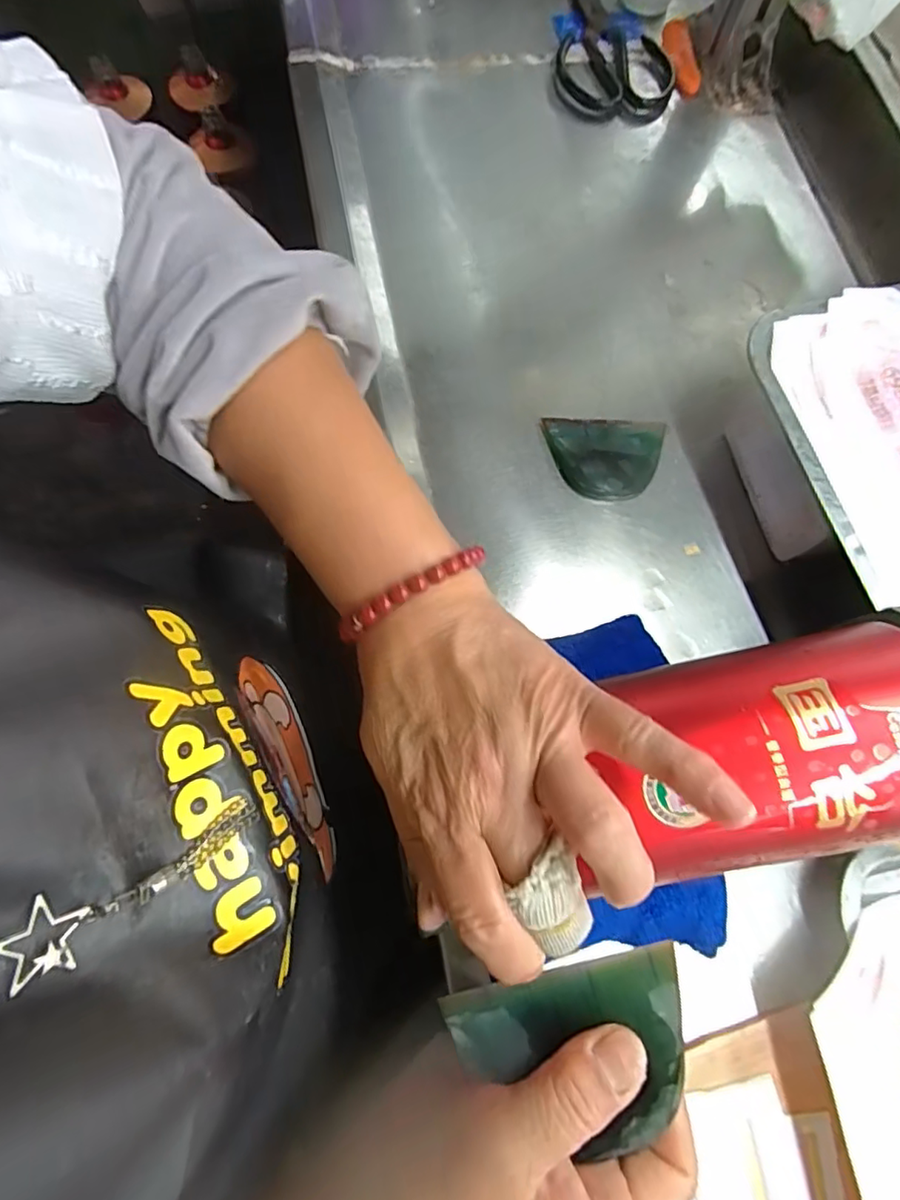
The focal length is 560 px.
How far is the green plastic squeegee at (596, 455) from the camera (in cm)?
37.7
